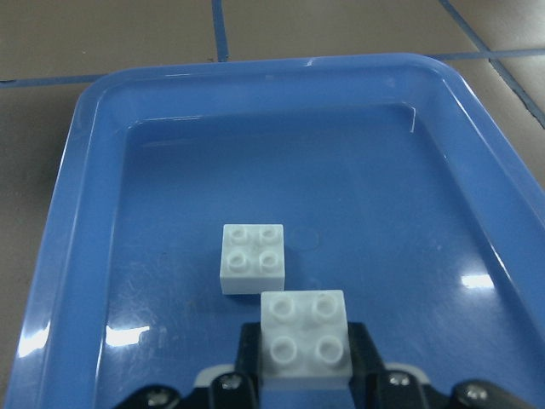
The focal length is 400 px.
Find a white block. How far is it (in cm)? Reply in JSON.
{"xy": [252, 249], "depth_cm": 20.2}
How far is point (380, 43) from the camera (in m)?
0.36
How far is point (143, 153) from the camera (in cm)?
26.9
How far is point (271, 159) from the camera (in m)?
0.27
